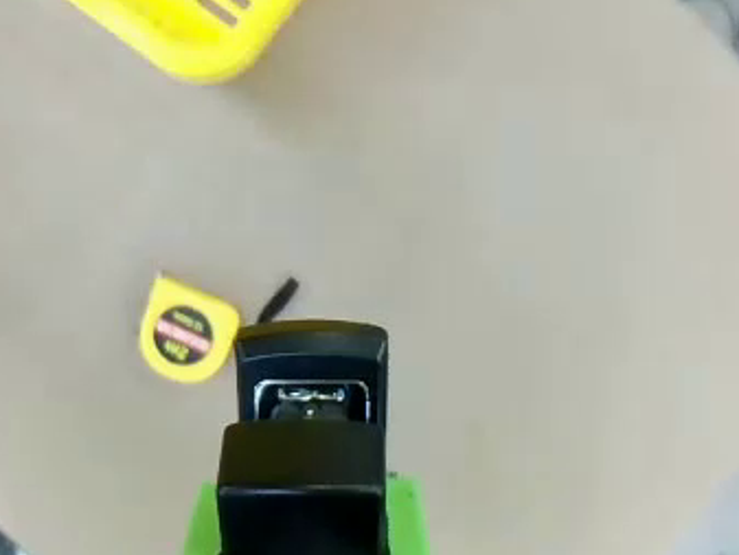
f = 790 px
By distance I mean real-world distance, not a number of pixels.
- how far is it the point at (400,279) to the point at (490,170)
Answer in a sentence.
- My estimate is 9.2 cm.
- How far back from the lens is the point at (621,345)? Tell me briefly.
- Somewhere near 53.1 cm.
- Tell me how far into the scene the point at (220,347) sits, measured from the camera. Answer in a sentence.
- The camera is 49.1 cm from the point at (220,347).
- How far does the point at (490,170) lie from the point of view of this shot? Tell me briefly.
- About 51.2 cm from the camera.
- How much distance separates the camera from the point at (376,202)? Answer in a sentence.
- The camera is 51.0 cm from the point at (376,202).
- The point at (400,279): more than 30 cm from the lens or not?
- yes
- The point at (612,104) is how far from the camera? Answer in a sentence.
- It's 51.2 cm away.
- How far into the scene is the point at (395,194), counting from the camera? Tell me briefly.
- 51.0 cm from the camera.
